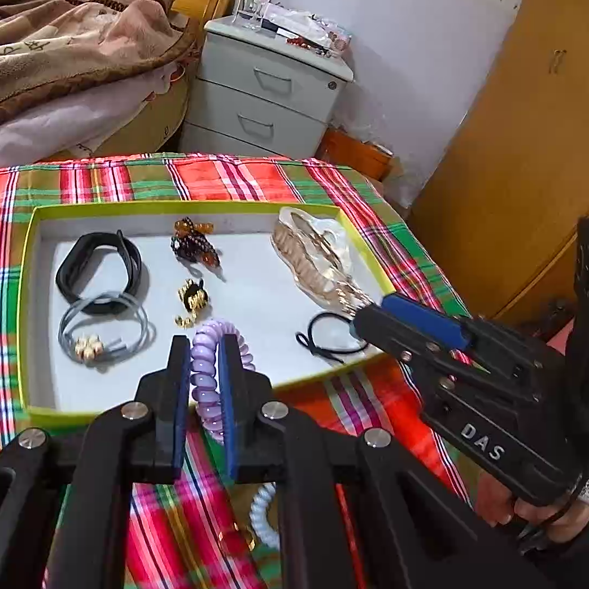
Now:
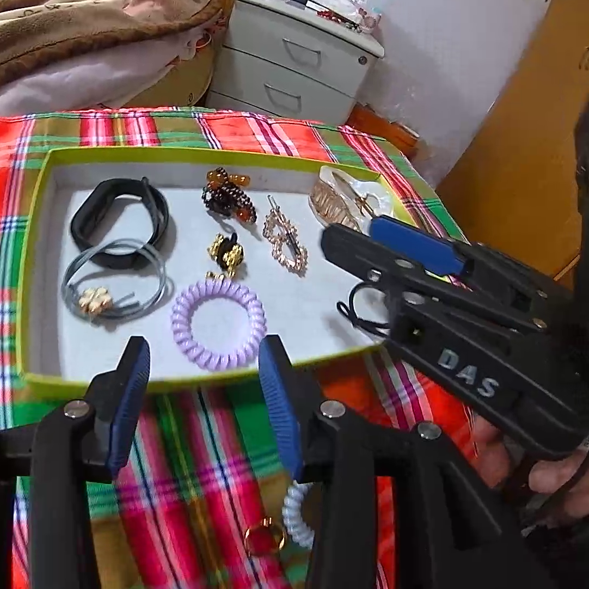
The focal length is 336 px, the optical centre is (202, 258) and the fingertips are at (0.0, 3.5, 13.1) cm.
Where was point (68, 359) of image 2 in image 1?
[61, 394]
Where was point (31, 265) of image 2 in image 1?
[25, 312]
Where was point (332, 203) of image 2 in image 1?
[291, 241]
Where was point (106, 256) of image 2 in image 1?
[91, 305]
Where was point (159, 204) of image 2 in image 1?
[132, 255]
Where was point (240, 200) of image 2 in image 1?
[205, 247]
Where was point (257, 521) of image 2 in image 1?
[229, 525]
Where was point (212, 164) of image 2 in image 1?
[179, 213]
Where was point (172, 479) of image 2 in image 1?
[153, 491]
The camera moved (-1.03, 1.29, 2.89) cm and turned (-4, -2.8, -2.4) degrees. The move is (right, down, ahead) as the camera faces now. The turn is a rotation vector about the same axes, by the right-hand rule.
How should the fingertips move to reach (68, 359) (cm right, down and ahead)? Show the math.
Same point in image 1: (61, 394)
Lens distortion: too large to triangulate
Depth by eye ~ 15.1 cm
Right of the camera ~ -6.6 cm
Down from the camera ~ 5.0 cm
From the fingertips = (right, down, depth) - fingertips = (-6.6, 5.0, 15.1) - (0.0, 3.5, 13.1) = (-6.6, 1.5, 2.0) cm
If I closed now, would that point be between the fingertips? no
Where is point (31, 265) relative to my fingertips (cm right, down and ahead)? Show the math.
Same point in image 1: (25, 312)
Lens distortion: too large to triangulate
Depth by eye ~ 15.1 cm
Right of the camera ~ -8.5 cm
Down from the camera ~ 0.4 cm
From the fingertips = (right, down, depth) - fingertips = (-8.5, 0.4, 15.1) - (0.0, 3.5, 13.1) = (-8.5, -3.1, 2.0) cm
If I closed now, would that point be between the fingertips? no
